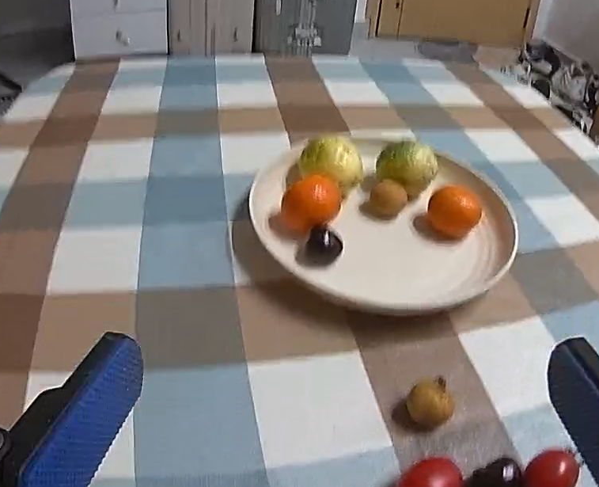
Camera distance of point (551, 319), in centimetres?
34.0
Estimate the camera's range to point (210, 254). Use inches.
14.9
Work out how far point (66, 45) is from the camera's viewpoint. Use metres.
2.079
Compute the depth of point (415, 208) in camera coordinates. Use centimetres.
43.0
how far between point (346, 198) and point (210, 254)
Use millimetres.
133
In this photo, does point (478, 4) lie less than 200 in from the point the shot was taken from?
Yes
